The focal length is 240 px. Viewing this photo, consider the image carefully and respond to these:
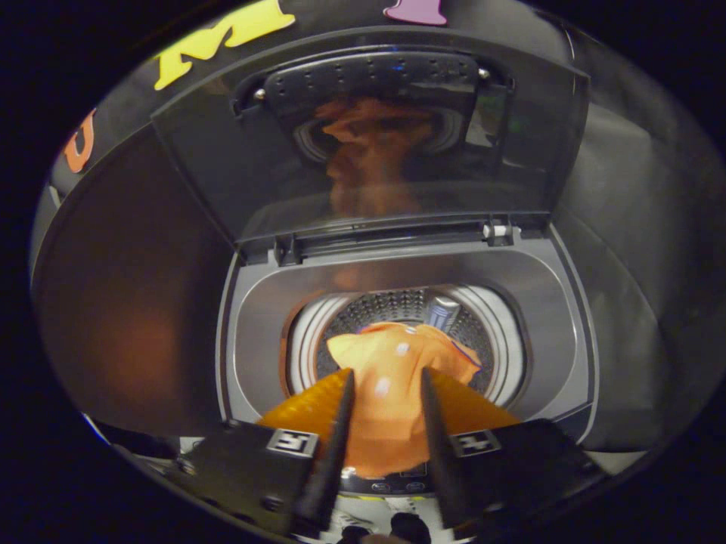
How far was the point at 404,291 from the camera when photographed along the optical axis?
0.261 metres

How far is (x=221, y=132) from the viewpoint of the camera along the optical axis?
145mm

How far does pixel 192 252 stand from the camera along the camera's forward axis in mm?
246

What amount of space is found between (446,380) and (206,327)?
281 millimetres

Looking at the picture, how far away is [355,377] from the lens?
13.4 cm

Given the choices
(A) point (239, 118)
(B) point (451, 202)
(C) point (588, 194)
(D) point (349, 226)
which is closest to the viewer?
(A) point (239, 118)

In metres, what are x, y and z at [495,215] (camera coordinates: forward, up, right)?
(0.218, 0.068, 0.135)

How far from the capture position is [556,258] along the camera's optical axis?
0.195 meters

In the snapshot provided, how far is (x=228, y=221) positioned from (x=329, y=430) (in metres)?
0.258

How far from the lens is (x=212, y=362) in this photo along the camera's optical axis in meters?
0.244

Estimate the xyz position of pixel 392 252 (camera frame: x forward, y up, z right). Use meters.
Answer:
(0.237, 0.022, 0.029)

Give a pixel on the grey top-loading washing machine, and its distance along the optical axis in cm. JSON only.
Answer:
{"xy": [258, 332], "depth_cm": 25.1}

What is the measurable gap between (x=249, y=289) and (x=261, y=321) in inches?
1.84

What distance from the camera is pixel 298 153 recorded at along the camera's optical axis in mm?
176

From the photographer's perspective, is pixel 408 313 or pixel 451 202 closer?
pixel 451 202

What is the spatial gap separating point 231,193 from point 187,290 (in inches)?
5.46

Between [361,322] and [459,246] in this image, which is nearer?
[459,246]

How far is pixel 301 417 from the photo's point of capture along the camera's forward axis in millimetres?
85

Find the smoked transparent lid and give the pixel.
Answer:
(371, 143)
